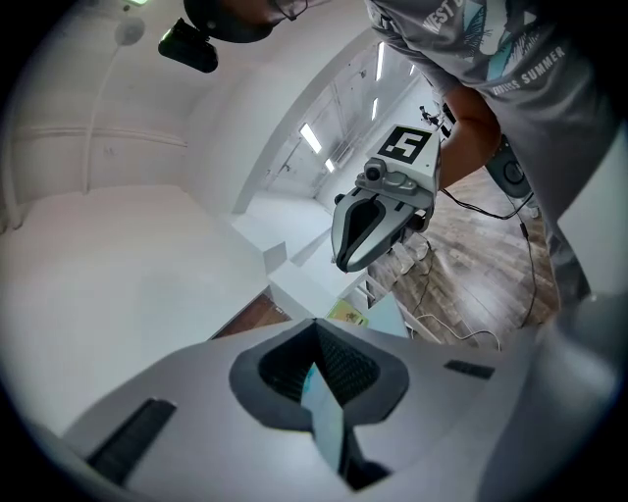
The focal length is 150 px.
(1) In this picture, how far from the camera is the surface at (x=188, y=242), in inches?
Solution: 38.1 in
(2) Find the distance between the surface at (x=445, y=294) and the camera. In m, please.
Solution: 1.135 m
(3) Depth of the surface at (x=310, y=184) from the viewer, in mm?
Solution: 5020 mm
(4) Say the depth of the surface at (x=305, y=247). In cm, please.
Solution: 220.4 cm
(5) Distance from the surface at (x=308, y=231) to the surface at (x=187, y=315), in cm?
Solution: 234.8 cm
